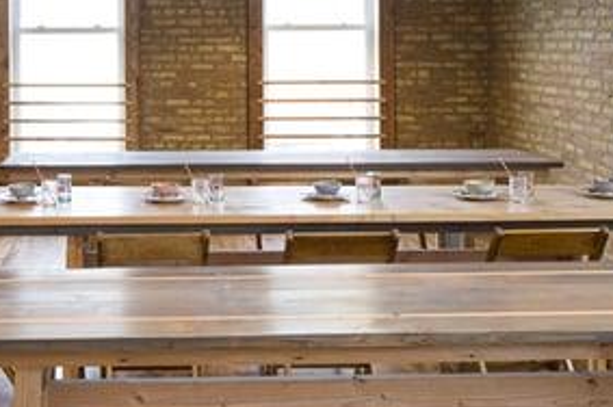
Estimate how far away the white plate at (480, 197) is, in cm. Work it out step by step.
Opposite edges: (454, 197), (507, 198)
Physical size ≈ 24.0 cm
Size in pixels = sqrt((507 - 454)^2 + (198 - 197)^2) = 53 px
Focal length ≈ 1180 px
Distance from the camera = focal length * physical size / size in pixels = 1180 * 24.0 / 53 = 534.3 cm
